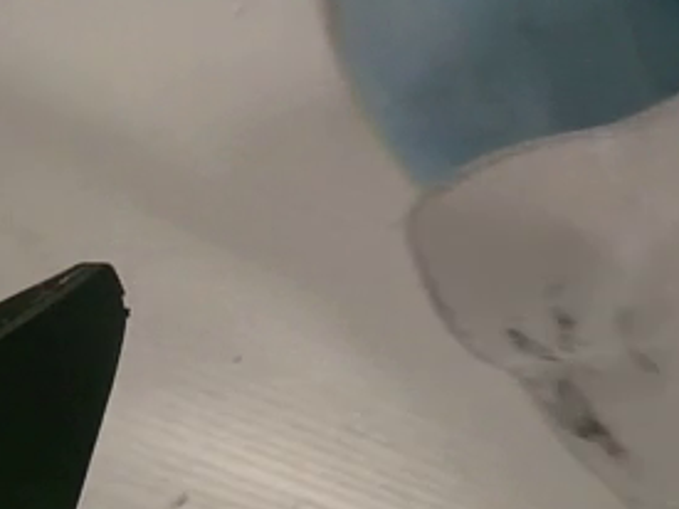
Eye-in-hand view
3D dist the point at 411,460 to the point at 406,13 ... 0.133 metres.
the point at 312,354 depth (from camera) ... 0.278 metres.
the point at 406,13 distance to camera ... 0.249 metres.
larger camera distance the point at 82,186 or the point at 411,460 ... The point at 411,460.
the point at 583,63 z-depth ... 0.255 metres.
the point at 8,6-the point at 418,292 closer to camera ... The point at 8,6.
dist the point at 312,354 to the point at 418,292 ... 0.035 metres.
